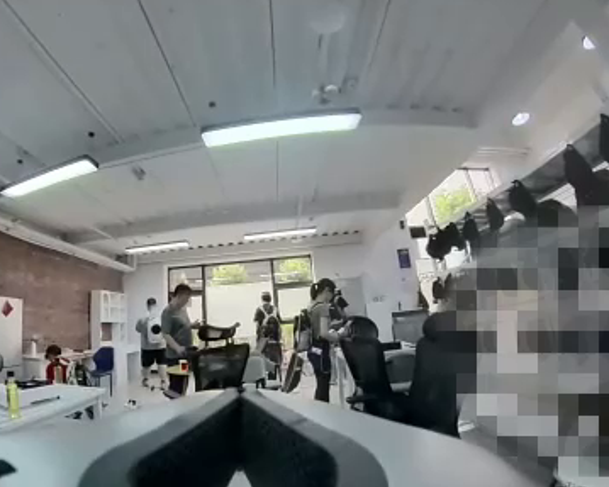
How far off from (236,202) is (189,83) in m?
2.10

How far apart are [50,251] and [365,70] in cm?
510.9

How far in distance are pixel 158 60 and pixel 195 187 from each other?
5.860 feet

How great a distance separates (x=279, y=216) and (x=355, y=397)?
287.4cm

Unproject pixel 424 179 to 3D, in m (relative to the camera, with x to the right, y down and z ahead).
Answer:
(1.737, -0.924, 3.639)

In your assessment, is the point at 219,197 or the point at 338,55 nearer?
the point at 338,55

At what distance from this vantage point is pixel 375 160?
121.21 inches

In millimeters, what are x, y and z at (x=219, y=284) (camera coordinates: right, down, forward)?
(-1619, 780, 4688)

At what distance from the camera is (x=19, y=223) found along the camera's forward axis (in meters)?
2.15

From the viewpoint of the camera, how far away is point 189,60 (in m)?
1.45

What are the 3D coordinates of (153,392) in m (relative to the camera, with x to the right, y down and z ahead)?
(-2.304, 2.376, 3.165)

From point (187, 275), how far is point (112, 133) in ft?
10.71

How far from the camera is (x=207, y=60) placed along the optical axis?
4.878 feet

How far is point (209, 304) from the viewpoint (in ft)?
15.06

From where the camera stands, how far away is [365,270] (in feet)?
17.38

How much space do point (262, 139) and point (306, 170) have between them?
32.03 inches

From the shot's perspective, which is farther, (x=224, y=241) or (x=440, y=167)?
(x=224, y=241)

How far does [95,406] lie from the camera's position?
99.1cm

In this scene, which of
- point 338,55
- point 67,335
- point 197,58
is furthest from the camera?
point 67,335

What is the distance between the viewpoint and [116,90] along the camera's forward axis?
1.45 meters

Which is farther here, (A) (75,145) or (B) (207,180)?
(B) (207,180)

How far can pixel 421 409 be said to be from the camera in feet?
4.24

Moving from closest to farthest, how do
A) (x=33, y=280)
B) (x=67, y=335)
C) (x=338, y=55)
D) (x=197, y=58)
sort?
(x=197, y=58)
(x=338, y=55)
(x=33, y=280)
(x=67, y=335)
